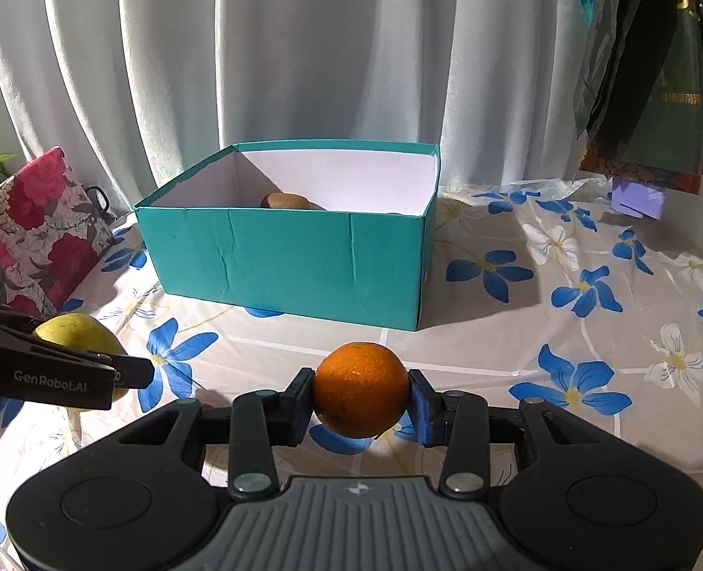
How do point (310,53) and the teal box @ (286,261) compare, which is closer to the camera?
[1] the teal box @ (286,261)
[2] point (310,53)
1
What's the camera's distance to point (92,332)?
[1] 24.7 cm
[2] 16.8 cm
2
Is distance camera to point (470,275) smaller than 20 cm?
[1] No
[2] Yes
1
